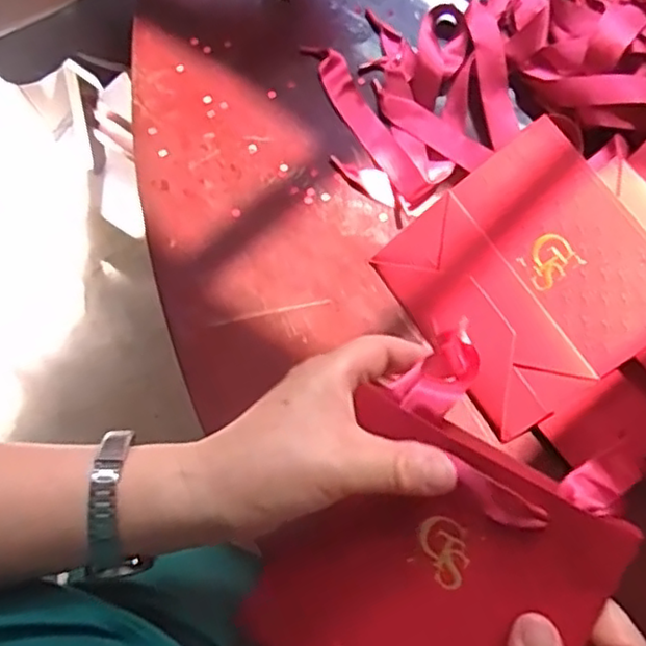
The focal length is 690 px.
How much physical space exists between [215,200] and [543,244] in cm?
21.2

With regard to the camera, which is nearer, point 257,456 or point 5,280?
point 257,456

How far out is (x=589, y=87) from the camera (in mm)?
441

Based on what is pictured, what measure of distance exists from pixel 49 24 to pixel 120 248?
2.547 feet

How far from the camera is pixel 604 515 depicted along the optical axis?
310mm

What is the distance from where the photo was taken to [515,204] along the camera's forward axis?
0.41 meters

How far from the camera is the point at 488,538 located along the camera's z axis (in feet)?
1.06

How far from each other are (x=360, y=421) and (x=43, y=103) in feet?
3.82

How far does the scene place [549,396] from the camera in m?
0.41

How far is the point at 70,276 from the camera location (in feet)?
5.09

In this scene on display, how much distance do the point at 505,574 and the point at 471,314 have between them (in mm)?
153

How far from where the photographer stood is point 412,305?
17.20 inches

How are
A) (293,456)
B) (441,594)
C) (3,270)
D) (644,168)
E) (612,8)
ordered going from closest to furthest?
(293,456), (441,594), (644,168), (612,8), (3,270)

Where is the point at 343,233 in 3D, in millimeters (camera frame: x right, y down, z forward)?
(14, -61, 457)

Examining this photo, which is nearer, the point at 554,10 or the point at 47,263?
the point at 554,10

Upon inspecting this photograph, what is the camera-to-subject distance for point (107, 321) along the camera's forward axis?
1.36 meters

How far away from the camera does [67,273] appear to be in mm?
1539

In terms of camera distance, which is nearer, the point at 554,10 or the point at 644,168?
the point at 644,168

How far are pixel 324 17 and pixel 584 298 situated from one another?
0.28 metres

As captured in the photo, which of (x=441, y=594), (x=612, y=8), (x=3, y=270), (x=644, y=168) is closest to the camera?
(x=441, y=594)

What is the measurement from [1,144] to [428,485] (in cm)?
120.1

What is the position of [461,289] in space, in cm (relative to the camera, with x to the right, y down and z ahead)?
(8.4, -2.2, 42.2)

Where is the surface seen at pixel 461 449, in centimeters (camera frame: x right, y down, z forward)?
(6.3, 5.7, 32.4)
